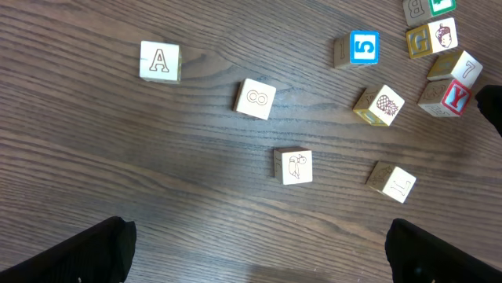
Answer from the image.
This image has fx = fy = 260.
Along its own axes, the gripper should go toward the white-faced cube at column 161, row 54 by 7.4 centimetres to the left and 4.5 centimetres up.
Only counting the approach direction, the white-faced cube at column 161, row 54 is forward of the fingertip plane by 14.8 centimetres.
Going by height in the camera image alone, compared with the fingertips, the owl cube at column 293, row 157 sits higher.
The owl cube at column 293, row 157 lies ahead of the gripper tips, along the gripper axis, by 13.7 centimetres.
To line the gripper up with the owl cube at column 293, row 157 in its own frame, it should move 3.9 centimetres to the right and 4.5 centimetres down.
